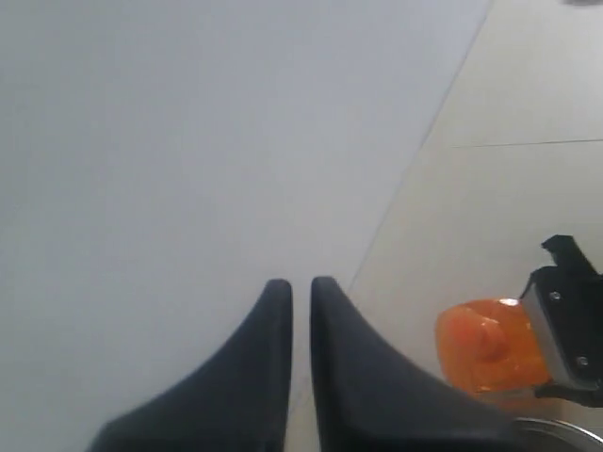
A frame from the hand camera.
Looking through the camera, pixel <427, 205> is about 31 inches away.
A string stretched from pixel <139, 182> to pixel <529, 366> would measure 16 inches.
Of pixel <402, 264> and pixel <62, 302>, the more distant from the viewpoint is pixel <402, 264>.
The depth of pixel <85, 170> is 18 inches.
